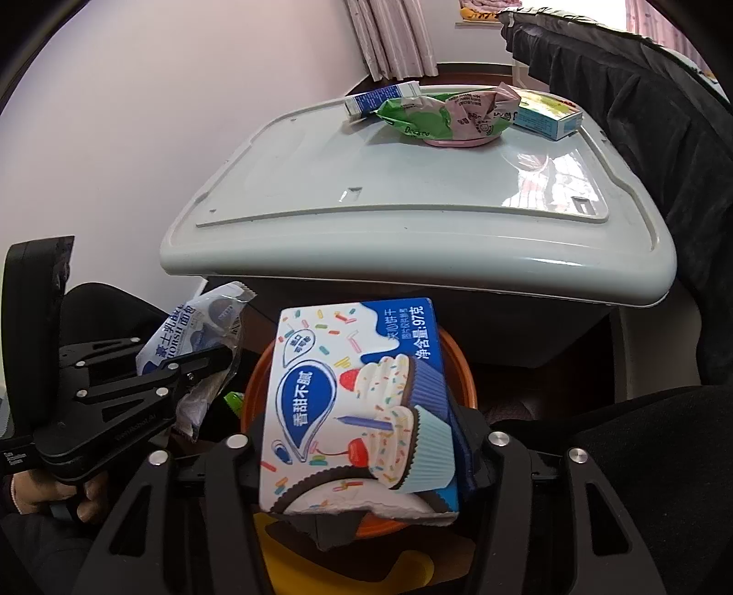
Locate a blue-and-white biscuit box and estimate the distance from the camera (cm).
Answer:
[358,408], 7.4 cm

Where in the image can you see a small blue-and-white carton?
(380, 99)

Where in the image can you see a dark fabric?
(642, 92)

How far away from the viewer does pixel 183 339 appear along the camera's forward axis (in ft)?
0.475

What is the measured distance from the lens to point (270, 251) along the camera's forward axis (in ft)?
0.811

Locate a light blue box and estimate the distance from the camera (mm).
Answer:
[545,115], 224 mm

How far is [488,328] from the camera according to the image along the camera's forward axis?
336 mm

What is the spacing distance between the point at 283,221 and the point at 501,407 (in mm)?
423

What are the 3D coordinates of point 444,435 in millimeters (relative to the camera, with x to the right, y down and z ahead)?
(21, 33, 70)

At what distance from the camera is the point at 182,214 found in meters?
0.358

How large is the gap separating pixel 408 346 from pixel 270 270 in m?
0.202

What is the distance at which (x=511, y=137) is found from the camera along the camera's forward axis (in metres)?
0.262

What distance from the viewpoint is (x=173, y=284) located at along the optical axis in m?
0.625

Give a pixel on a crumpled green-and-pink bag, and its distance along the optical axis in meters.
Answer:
[449, 117], 0.246 meters

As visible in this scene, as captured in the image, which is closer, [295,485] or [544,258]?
[295,485]

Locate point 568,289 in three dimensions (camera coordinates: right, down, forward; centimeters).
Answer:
(14.4, -1.9, 16.5)

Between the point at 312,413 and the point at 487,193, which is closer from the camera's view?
the point at 312,413

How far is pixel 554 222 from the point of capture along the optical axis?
0.615ft

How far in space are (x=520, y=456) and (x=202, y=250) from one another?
350 mm

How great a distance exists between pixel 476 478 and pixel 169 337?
0.172 m

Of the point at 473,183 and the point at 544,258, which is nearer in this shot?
the point at 544,258

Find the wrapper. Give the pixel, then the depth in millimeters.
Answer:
(197, 325), 153 millimeters

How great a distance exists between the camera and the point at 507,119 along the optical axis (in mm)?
225
